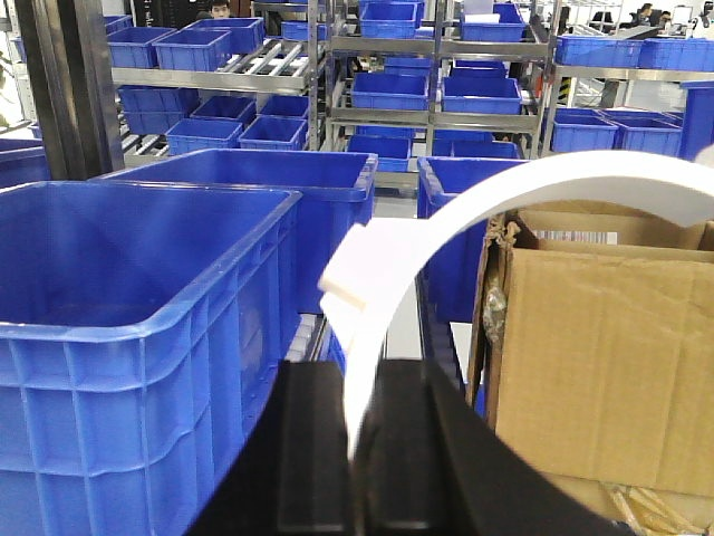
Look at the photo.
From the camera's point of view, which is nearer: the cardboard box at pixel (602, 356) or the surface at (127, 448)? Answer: The surface at (127, 448).
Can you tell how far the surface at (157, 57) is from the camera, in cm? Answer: ~218.9 centimeters.
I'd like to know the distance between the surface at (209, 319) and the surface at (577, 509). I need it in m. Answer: ~0.289 meters.
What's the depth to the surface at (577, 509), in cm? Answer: ~6.8 centimeters.
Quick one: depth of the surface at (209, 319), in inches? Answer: ~13.1 inches.
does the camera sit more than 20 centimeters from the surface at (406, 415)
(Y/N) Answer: N.
